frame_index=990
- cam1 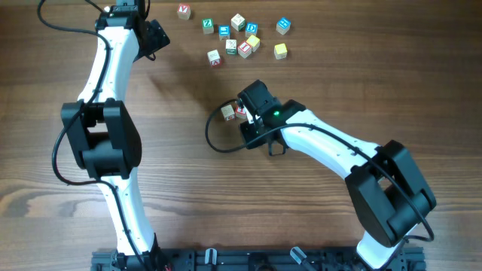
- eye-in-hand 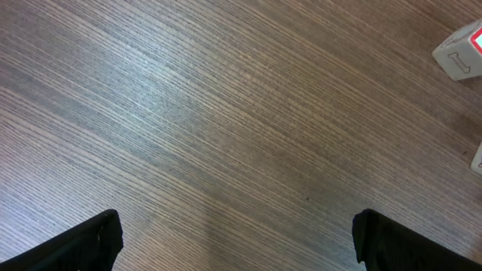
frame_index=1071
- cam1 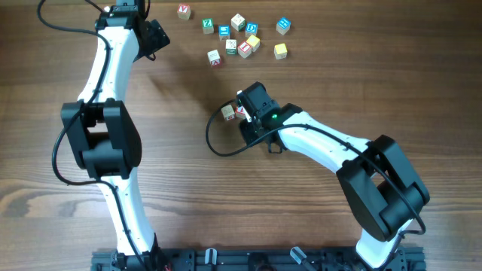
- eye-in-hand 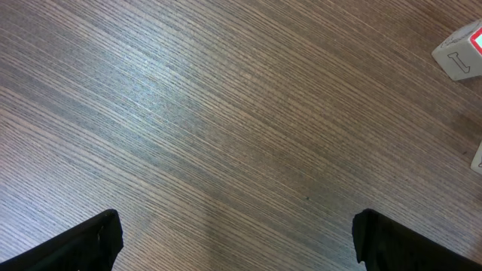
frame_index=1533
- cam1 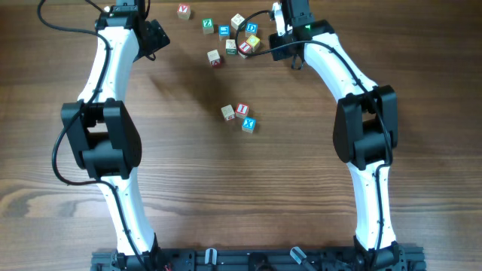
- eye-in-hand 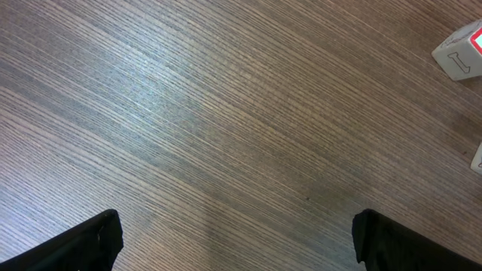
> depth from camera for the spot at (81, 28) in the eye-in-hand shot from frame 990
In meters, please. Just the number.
0.19
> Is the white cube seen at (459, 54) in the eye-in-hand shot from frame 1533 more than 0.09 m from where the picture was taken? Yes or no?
yes
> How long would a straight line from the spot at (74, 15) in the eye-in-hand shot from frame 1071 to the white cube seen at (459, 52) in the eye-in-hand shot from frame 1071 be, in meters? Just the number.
0.29
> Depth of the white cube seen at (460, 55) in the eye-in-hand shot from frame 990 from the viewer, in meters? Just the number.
0.17
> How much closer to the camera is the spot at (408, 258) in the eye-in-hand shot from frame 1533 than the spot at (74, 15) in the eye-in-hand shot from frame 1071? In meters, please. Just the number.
0.12
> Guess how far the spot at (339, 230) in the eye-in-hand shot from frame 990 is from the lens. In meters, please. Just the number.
0.19
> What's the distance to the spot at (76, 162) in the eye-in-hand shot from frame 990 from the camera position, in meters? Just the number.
0.19
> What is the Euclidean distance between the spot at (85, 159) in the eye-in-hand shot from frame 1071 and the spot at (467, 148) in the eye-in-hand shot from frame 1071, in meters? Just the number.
0.31
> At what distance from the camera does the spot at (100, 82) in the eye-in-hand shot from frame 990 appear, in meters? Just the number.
0.19
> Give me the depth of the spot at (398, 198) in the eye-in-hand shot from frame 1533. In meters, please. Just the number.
0.20
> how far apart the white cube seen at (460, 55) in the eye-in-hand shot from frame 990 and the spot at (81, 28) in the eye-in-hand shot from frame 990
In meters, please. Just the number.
0.28
